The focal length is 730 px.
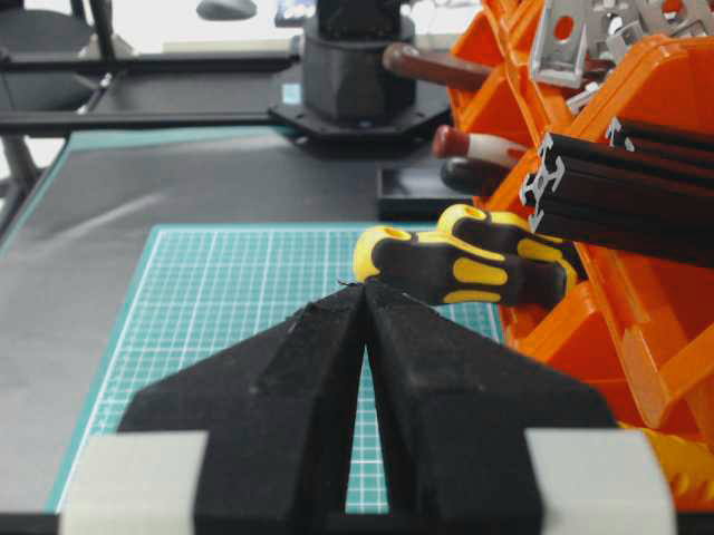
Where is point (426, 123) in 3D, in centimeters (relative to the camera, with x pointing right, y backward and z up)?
(7.4, -73.1, 15.7)

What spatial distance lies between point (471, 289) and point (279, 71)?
64.9cm

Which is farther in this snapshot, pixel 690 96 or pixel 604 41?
pixel 604 41

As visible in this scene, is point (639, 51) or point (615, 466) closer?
point (615, 466)

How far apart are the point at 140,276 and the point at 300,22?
64.8 cm

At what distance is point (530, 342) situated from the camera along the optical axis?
0.290 meters

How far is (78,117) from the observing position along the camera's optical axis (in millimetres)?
761

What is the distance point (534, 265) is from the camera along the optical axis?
1.018 feet

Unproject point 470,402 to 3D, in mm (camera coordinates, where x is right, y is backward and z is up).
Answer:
(12, -75, -13)

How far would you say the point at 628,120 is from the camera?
8.08 inches

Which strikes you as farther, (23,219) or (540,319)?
(23,219)

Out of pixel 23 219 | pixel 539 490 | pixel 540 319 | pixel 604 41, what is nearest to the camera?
pixel 539 490

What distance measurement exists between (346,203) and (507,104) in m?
0.253

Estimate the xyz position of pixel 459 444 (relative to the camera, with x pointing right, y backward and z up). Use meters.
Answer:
(0.010, -0.070, -0.016)

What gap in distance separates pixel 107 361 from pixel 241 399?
1.528 ft

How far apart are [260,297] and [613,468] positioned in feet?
1.645

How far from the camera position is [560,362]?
0.275 m

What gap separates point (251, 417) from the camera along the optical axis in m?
0.073

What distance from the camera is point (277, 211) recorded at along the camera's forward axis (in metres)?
0.644

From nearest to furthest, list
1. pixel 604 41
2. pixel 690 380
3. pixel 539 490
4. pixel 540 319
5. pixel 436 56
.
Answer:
pixel 539 490
pixel 690 380
pixel 604 41
pixel 540 319
pixel 436 56

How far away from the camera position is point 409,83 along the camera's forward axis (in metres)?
0.739

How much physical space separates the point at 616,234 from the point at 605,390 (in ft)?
0.382

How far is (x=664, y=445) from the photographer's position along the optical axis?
25.0 cm
